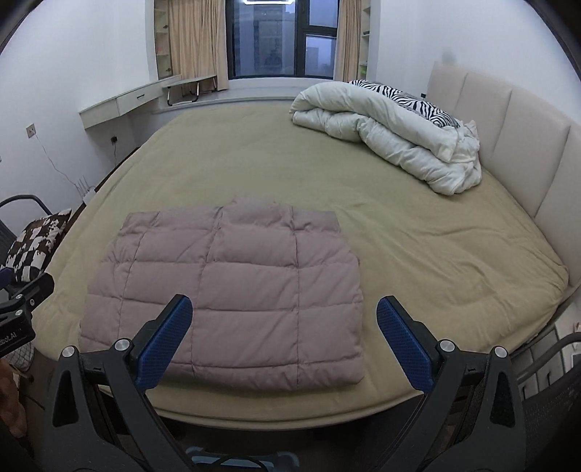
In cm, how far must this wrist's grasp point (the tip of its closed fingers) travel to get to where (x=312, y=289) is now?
17.8

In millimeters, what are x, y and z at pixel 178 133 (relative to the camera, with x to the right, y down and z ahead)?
(-613, -553, 1009)

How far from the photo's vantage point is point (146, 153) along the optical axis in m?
0.837

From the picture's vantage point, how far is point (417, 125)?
25.48 inches

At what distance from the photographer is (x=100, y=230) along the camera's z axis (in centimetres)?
47.2

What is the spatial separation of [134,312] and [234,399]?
0.187m

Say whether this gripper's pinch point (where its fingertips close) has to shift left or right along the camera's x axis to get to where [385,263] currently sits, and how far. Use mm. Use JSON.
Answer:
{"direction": "right", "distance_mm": 189}

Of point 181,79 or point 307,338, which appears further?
point 181,79

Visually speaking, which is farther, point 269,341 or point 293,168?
point 293,168

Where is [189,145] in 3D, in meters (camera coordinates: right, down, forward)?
(-0.466, -0.410, 0.879)

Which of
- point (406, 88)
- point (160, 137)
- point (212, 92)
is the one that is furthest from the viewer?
point (212, 92)

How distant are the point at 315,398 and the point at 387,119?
0.892 metres

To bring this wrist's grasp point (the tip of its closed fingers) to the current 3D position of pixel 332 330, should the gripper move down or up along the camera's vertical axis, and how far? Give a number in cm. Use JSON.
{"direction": "down", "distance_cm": 8.9}

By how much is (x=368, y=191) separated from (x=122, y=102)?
2044 mm

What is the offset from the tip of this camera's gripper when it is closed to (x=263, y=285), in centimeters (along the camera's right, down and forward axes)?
(-4.0, 2.9, 15.8)

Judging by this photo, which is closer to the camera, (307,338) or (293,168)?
(307,338)

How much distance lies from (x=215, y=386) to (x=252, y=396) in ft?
0.174

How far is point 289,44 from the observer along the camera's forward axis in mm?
2161

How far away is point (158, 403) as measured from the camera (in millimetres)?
211

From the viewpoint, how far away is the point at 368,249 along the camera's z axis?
45.4cm

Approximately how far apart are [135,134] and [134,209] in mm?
2388

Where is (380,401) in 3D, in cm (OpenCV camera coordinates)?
(12.7, 23.8, 23.9)

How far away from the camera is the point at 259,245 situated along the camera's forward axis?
1.082 ft

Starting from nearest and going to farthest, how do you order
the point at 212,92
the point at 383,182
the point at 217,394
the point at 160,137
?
1. the point at 217,394
2. the point at 383,182
3. the point at 160,137
4. the point at 212,92

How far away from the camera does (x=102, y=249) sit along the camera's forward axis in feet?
1.386

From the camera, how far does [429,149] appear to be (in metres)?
0.655

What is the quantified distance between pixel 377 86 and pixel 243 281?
1005 mm
